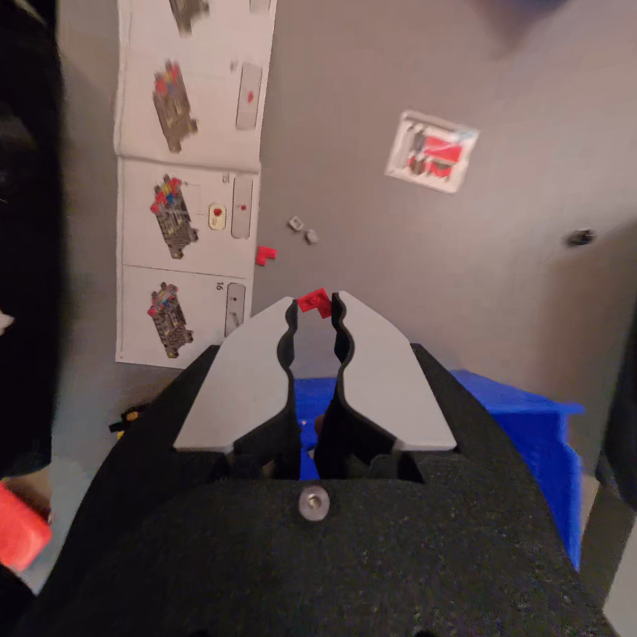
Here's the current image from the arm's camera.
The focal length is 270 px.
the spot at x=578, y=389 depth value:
258 mm
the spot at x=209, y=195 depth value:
240 mm
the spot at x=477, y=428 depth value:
67 mm
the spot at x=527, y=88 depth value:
225 mm
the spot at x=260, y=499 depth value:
50 mm
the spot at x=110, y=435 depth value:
275 mm
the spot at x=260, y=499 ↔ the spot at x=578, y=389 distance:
336 mm
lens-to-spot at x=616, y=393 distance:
255 mm
